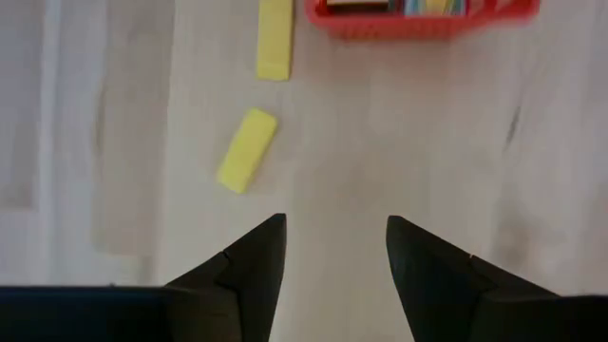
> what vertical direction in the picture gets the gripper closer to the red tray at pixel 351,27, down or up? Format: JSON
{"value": "up"}
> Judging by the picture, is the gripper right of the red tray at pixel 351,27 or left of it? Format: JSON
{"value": "left"}
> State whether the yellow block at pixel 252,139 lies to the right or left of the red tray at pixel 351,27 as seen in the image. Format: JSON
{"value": "left"}
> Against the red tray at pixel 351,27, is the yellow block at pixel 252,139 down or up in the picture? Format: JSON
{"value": "down"}
